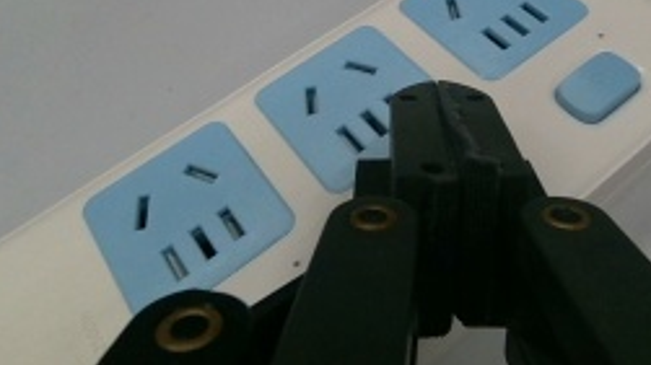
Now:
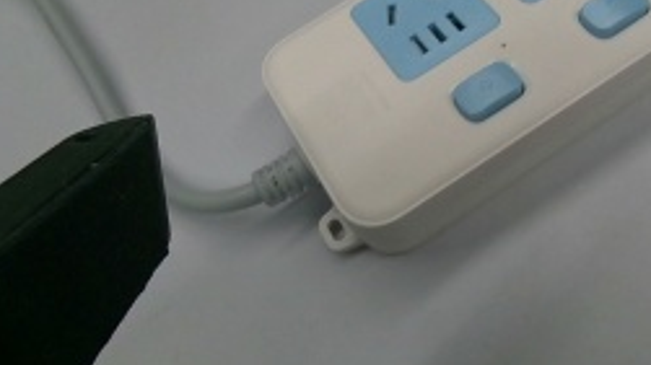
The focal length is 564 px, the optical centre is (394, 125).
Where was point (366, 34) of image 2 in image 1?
[101, 246]
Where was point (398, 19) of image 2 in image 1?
[150, 219]
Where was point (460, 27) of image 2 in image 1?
[237, 232]
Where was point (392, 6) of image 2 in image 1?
[146, 198]
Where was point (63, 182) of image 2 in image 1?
on the gripper
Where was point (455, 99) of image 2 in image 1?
hidden
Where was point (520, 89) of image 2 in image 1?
hidden
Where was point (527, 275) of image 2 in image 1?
out of view
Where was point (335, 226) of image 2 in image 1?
out of view
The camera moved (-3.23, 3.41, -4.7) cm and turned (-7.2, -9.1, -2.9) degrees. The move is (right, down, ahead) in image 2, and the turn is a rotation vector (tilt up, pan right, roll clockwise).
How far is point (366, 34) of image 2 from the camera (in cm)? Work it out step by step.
Match in image 1: (101, 246)
Lens distortion: small
Without the rotation = (101, 246) rotated by (7.2, 9.1, 2.9) degrees = (207, 156)
Disparity in x = 207 - 366 = -159 px
Pixels from centre = 207 - 394 = -187 px
Depth = (focal length * move right - pixels from centre * move ahead) / disparity = (564 * (-3.23) - (-187) * (-4.7)) / (-159) = (-1821.72 - 878.9) / (-159) = -2700.62 / (-159) = 17.0 cm
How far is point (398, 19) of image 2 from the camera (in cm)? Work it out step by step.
Match in image 1: (150, 219)
Lens distortion: small
Without the rotation = (150, 219) rotated by (7.2, 9.1, 2.9) degrees = (250, 135)
Disparity in x = 250 - 398 = -148 px
Pixels from centre = 250 - 394 = -144 px
Depth = (focal length * move right - pixels from centre * move ahead) / disparity = (564 * (-3.23) - (-144) * (-4.7)) / (-148) = (-1821.72 - 676.8) / (-148) = -2498.52 / (-148) = 16.9 cm
